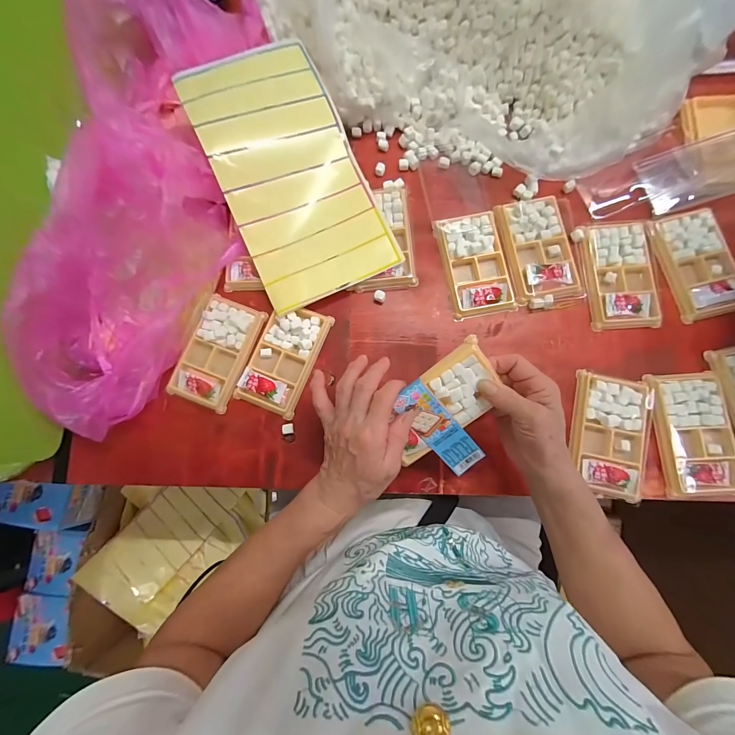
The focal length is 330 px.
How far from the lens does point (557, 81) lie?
425mm

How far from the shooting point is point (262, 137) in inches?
16.13

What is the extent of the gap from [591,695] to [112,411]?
479 mm

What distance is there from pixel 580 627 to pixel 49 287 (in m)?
0.551

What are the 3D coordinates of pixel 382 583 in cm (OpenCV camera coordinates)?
(1.1, 15.8, 23.9)

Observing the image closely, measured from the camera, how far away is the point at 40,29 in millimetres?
437

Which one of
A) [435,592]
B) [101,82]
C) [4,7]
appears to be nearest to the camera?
[435,592]

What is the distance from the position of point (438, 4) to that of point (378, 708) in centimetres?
69.3

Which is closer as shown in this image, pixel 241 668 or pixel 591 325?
pixel 241 668

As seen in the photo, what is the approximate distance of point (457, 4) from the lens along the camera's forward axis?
41.1 cm

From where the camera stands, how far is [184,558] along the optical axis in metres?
0.784

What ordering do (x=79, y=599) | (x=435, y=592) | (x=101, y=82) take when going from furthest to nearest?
1. (x=79, y=599)
2. (x=101, y=82)
3. (x=435, y=592)

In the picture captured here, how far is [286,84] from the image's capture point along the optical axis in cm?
41.9

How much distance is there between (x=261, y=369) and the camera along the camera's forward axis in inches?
16.40

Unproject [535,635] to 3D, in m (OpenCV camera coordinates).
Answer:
(0.103, 0.165, 0.200)

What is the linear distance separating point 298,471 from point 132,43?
59.6cm

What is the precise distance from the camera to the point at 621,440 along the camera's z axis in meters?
0.374

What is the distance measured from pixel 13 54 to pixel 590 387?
0.815m

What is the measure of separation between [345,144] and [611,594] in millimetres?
574

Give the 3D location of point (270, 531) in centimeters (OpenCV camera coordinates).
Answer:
(-9.4, 16.0, 31.7)

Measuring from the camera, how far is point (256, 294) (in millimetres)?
437
